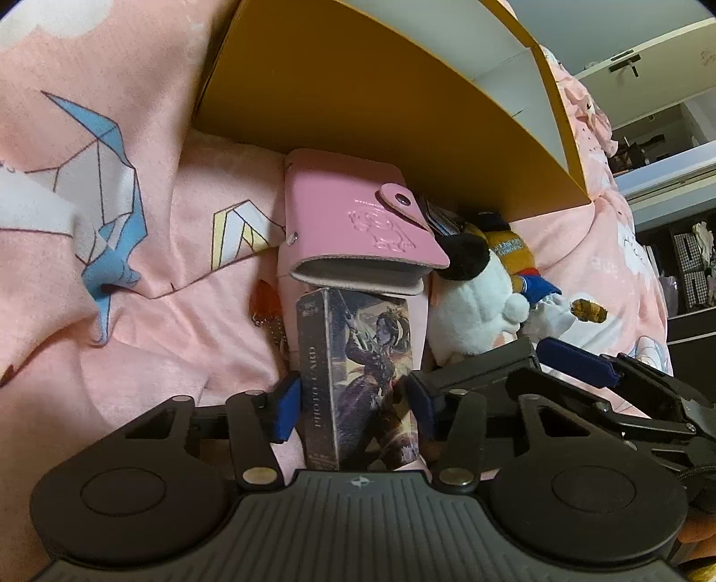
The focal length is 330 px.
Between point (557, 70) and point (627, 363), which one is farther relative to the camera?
point (557, 70)

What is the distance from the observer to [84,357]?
0.289 ft

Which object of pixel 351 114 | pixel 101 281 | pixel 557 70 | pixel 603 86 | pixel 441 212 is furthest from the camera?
pixel 603 86

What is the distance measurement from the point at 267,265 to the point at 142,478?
0.138 metres

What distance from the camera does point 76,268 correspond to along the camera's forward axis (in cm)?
7.5

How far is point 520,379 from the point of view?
15.1 cm

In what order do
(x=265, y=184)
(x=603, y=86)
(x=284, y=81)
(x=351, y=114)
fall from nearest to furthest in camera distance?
(x=284, y=81) → (x=351, y=114) → (x=265, y=184) → (x=603, y=86)

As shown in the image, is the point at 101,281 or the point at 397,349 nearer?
the point at 101,281

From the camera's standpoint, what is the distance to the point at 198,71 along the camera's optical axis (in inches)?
5.16

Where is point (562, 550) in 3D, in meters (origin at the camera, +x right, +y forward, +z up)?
(0.033, 0.035, -0.041)

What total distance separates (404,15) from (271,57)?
0.254 metres

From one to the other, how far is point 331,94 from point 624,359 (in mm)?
236

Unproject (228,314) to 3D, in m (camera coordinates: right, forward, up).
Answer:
(-0.066, 0.160, -0.008)

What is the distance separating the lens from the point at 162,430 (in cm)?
7.7

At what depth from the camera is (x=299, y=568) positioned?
0.039m

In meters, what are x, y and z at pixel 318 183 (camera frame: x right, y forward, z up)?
(-0.021, 0.169, 0.061)

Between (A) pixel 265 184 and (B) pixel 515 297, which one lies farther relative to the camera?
(B) pixel 515 297

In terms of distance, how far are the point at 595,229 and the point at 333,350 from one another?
0.370 m

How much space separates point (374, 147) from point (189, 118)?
0.356 feet

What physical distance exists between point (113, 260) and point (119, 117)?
57 mm

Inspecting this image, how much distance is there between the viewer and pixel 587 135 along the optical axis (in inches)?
33.46

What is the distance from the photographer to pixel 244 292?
6.59 inches

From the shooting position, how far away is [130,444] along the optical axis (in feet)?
0.199
